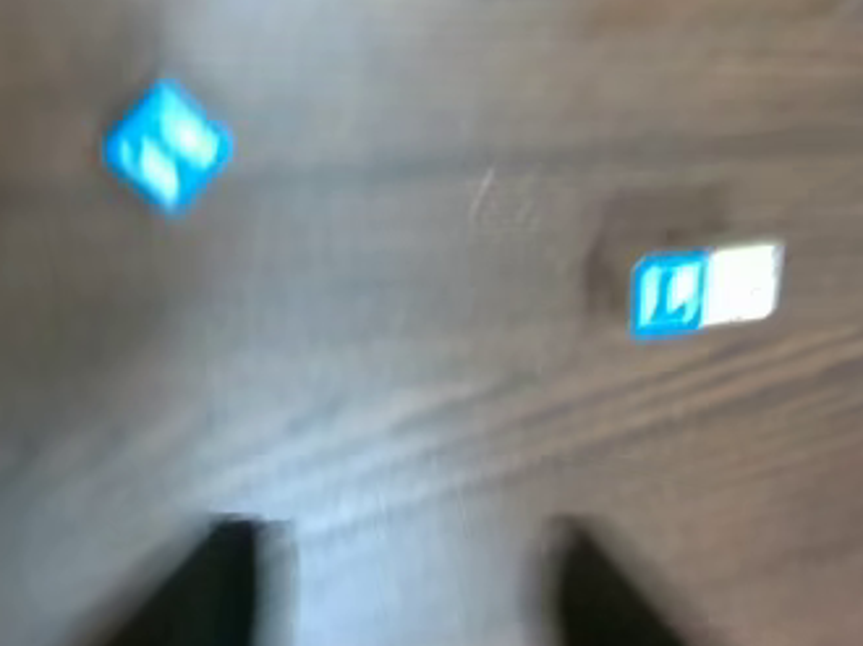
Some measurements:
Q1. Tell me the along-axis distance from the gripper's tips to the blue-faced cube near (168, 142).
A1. 17.5 centimeters

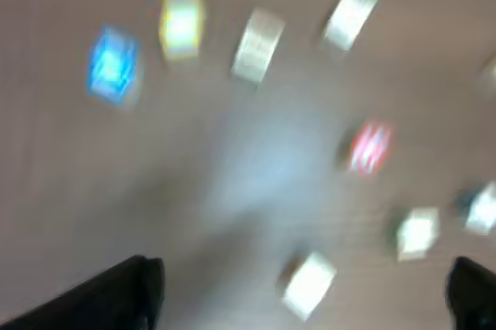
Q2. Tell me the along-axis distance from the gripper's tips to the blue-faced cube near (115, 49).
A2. 18.6 centimeters

